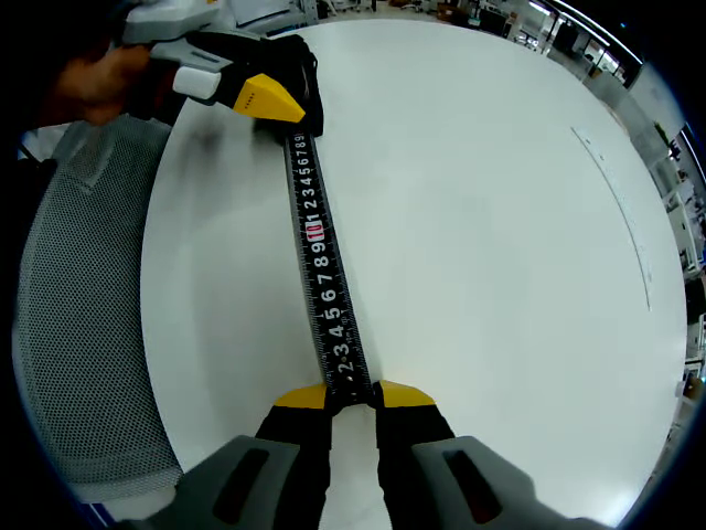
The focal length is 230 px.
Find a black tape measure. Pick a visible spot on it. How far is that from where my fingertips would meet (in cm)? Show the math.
Where the fingertips would meet: pixel (363, 379), depth ~ 12.5 cm
Black tape measure: pixel (332, 319), depth ~ 11.8 cm
Ahead = object depth - fingertip depth = 11.8 - 12.5 = -0.7 cm
Right of the fingertips ~ -1.7 cm
Down from the fingertips ~ -3.8 cm
Total distance = sqrt(ahead**2 + right**2 + down**2) = sqrt((-0.7)**2 + (-1.7)**2 + (-3.8)**2) = 4.2 cm
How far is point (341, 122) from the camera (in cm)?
17.5
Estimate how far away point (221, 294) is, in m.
0.141
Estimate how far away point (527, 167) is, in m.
0.162
